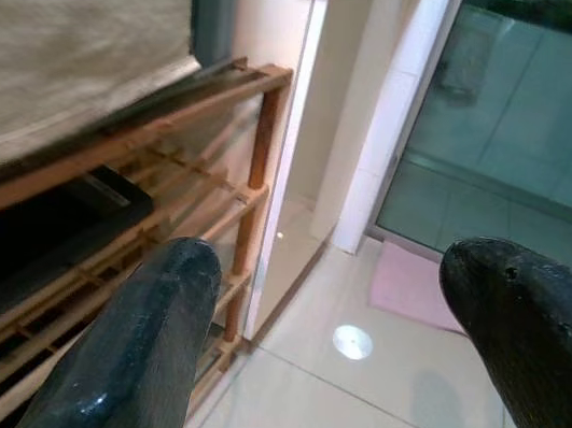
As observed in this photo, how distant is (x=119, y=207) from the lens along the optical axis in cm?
52.5

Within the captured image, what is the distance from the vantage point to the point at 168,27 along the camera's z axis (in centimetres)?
36.2

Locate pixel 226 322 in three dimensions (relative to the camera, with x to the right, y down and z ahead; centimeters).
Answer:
(-11.5, 20.8, 82.7)

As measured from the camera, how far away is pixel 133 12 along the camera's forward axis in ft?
1.04

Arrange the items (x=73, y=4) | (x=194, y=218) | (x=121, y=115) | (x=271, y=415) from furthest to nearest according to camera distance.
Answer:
(x=271, y=415)
(x=194, y=218)
(x=121, y=115)
(x=73, y=4)

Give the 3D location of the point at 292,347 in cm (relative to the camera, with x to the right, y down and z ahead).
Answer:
(1.4, 30.9, 98.7)

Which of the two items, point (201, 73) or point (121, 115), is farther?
point (201, 73)

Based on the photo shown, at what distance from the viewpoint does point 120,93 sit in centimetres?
33.1

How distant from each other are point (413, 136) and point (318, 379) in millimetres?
795

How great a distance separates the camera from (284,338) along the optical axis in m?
1.00

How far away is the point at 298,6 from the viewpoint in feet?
1.85

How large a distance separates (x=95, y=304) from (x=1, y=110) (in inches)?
10.33

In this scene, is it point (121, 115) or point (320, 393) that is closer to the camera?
point (121, 115)

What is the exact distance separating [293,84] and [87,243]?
345mm

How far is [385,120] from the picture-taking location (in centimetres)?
111.6

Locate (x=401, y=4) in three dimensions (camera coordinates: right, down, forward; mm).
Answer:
(242, -441, 900)

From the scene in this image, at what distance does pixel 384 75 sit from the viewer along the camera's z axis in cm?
104.5

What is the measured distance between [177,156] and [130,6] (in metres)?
0.36

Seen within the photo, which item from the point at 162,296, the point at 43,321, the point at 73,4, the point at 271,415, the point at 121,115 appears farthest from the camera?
the point at 271,415

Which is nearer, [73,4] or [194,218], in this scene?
[73,4]

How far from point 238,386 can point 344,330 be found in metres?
0.30

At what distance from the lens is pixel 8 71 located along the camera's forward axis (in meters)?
0.24

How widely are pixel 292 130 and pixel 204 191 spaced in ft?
0.53
